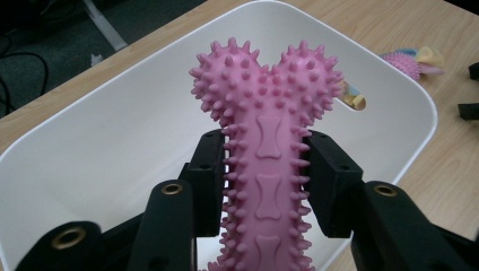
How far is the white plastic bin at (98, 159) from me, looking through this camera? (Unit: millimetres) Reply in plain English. Looking through the camera, the white plastic bin at (98, 159) is about 215 millimeters away.
